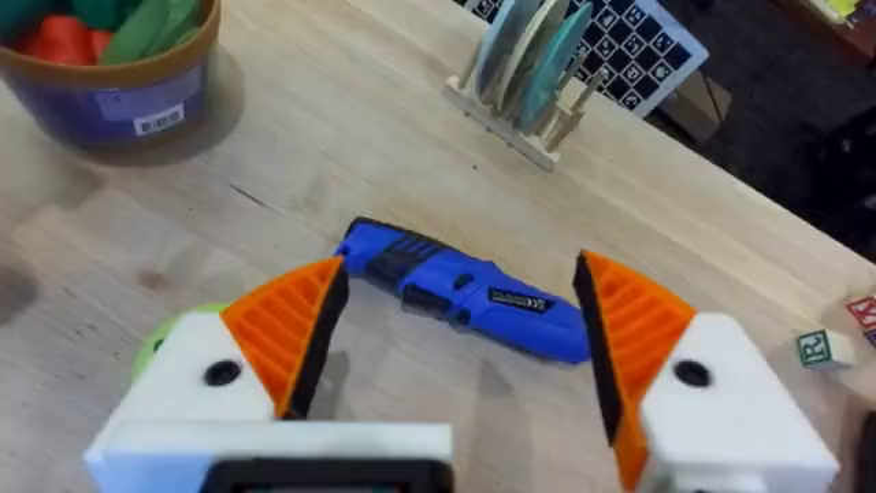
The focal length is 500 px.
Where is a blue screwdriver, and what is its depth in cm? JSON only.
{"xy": [459, 291], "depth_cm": 34.9}
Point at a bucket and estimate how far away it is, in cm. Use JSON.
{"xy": [117, 104], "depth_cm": 29.3}
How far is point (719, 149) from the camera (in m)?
2.018
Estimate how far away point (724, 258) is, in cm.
50.4
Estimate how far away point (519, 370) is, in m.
0.381
